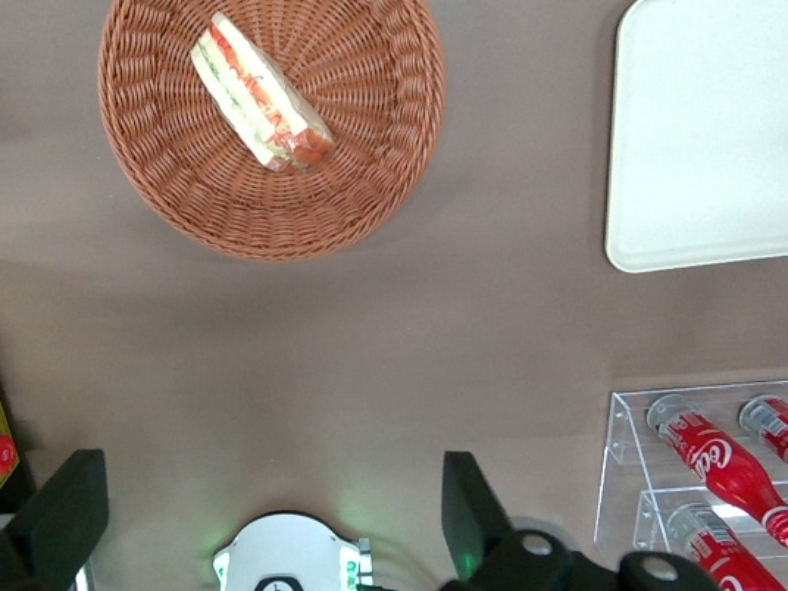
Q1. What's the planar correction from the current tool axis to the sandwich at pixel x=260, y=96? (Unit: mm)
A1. 33 mm to the left; 143 mm up.

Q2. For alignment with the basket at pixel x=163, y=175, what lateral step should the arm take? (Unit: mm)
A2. 132 mm to the left.

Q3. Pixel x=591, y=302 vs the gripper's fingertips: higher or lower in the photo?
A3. Higher.

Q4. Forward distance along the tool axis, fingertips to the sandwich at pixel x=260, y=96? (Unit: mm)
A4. Around 301 mm.

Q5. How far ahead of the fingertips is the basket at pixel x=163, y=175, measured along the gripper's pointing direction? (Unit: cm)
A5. Around 38.4 cm.

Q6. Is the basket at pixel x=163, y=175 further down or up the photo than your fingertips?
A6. Up.

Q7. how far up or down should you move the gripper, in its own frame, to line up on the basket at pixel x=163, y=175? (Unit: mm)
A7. 84 mm up.

